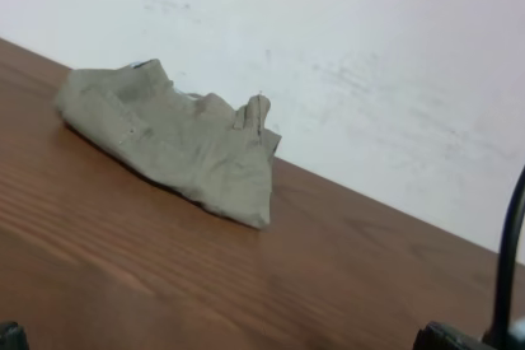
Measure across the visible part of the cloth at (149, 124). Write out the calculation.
Real size ≈ 24.9 cm
Edge pixels: (59, 94), (270, 165)
Apparent size = √((270 - 59)² + (165 - 94)²) = 223 px
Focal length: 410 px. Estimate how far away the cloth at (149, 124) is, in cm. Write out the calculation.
Depth = focal length · real size / apparent size = 410 · 24.9 / 223 = 45.8 cm
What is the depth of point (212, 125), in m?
0.480
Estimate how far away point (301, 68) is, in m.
0.565
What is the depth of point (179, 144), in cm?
45.8
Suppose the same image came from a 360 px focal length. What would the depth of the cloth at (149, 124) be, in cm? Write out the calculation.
Depth = focal length · real size / apparent size = 360 · 24.9 / 223 = 40.2 cm
